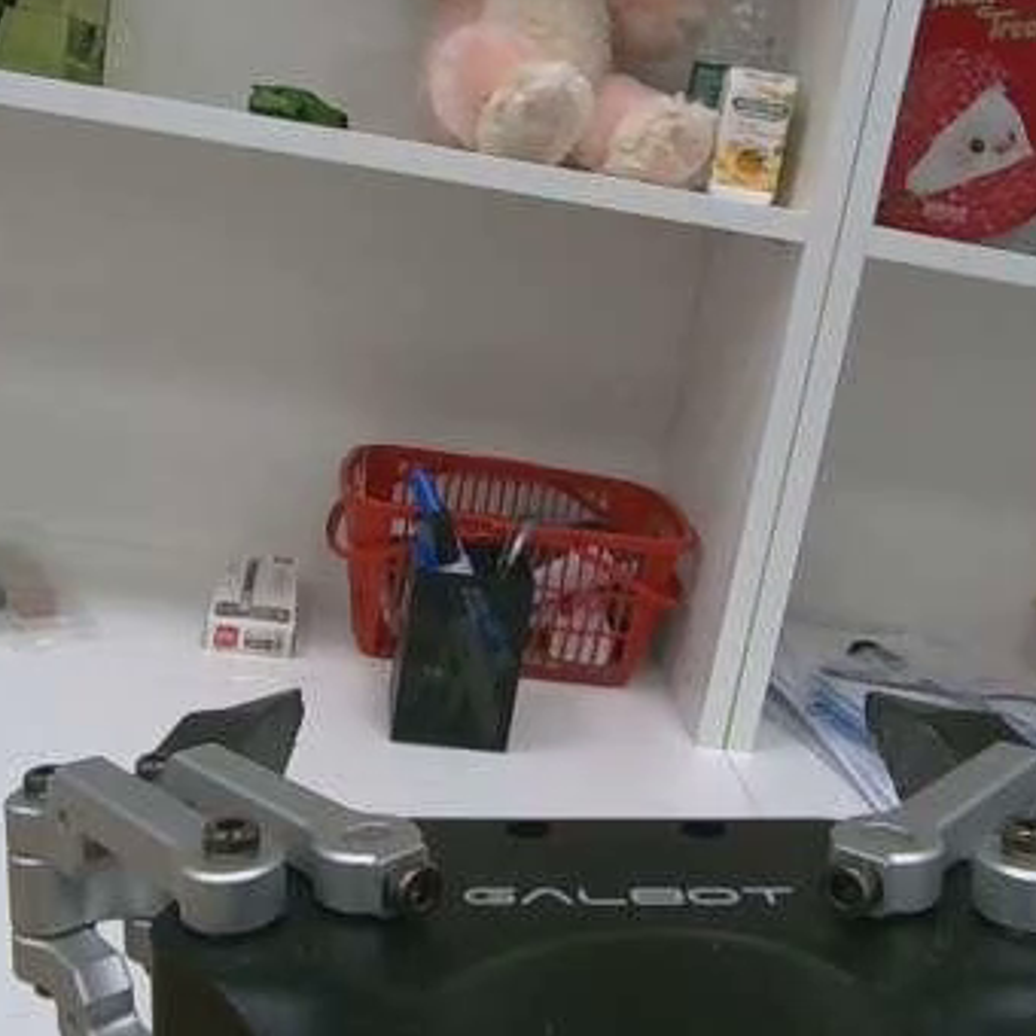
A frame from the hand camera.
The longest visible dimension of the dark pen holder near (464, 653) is 0.113 meters.
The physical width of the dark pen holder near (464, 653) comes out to 0.063 meters.
